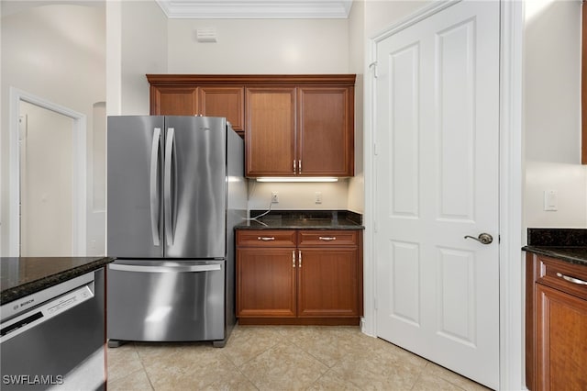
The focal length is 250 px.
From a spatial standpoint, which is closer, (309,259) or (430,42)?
(430,42)

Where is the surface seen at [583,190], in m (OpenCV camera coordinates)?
(1.73, -0.03, 1.50)

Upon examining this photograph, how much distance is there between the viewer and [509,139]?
1.54m

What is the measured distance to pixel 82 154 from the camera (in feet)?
10.6

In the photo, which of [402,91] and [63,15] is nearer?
[402,91]

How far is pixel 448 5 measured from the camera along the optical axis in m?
1.74

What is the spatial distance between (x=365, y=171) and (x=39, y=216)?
3.80 metres

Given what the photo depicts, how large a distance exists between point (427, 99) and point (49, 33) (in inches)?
156

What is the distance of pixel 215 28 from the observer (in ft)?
9.86

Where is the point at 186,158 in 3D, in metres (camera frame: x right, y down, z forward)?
(-0.83, -0.29, 1.96)

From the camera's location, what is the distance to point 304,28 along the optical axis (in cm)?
300

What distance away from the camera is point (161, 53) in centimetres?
289

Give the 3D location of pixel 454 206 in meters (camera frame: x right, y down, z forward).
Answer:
(1.11, 0.08, 1.73)

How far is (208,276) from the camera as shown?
6.56 feet

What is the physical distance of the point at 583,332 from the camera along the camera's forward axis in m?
1.22

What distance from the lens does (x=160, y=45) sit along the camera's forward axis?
2.87 meters

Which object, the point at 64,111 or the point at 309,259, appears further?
the point at 64,111

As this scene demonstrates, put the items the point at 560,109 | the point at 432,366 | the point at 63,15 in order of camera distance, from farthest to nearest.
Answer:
the point at 63,15
the point at 432,366
the point at 560,109

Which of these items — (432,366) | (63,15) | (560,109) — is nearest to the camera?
(560,109)

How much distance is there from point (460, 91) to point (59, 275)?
237 cm

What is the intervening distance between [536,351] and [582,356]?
0.81 feet

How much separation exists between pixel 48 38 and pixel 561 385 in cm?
512

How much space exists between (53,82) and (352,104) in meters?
3.30
